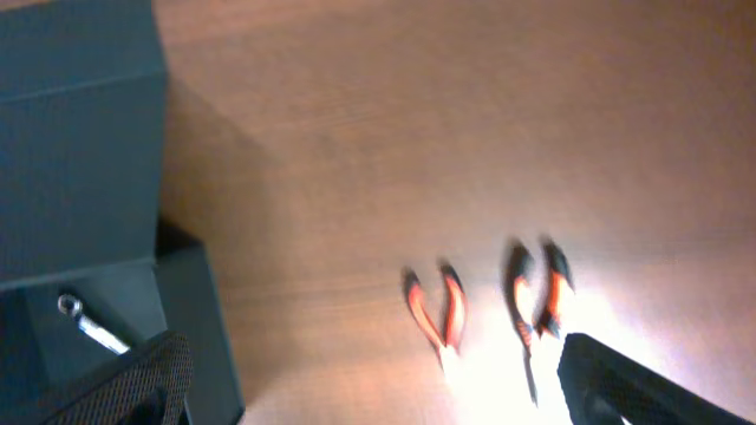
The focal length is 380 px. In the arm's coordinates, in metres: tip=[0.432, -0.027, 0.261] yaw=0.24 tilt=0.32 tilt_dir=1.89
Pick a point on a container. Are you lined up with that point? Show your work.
Container: at (71, 177)
Where the gripper would land: (383, 218)
Gap right in the image ≈ -0.268 m
Gap up in the image ≈ 0.037 m
Image right, in the arm's axes = (cos(yaw), sin(yaw)) = (cos(0.24), sin(0.24)) = (0.971, 0.238)
Image up, in the arm's axes = (-sin(yaw), cos(yaw)) = (-0.238, 0.971)
Move = gap right * image right + gap up * image up = -0.268 * (0.971, 0.238) + 0.037 * (-0.238, 0.971) = (-0.269, -0.028) m
Target = tip + move = (0.432, -0.027) + (-0.269, -0.028) = (0.163, -0.055) m
Length of the move = sqrt((-0.269)^2 + (-0.028)^2) = 0.270 m
Lined up (within 0.02 m)? 0.270 >= 0.02, so no
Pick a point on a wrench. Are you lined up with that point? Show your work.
Wrench: at (91, 328)
Where the gripper would land: (383, 218)
Gap right in the image ≈ -0.286 m
Gap up in the image ≈ -0.113 m
Image right, in the arm's axes = (cos(yaw), sin(yaw)) = (cos(0.24), sin(0.24)) = (0.971, 0.238)
Image up, in the arm's axes = (-sin(yaw), cos(yaw)) = (-0.238, 0.971)
Move = gap right * image right + gap up * image up = -0.286 * (0.971, 0.238) + (-0.113) * (-0.238, 0.971) = (-0.251, -0.178) m
Target = tip + move = (0.432, -0.027) + (-0.251, -0.178) = (0.181, -0.205) m
Length of the move = sqrt((-0.251)^2 + (-0.178)^2) = 0.308 m
Lined up (within 0.02 m)? 0.308 >= 0.02, so no
